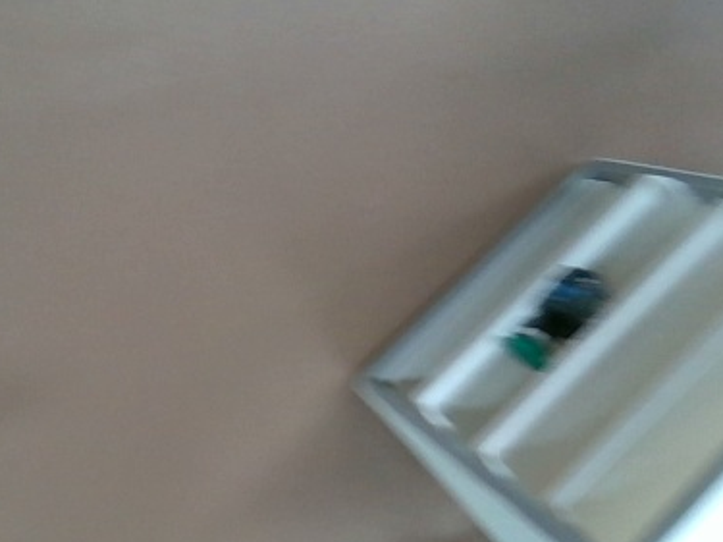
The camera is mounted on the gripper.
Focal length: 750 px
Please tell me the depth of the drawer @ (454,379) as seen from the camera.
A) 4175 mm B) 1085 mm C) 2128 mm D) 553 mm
D
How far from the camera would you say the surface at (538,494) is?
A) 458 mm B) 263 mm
A
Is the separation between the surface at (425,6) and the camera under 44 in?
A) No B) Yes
B
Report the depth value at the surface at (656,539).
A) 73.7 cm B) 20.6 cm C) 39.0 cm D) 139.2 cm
C
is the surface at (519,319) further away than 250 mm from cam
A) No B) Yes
B
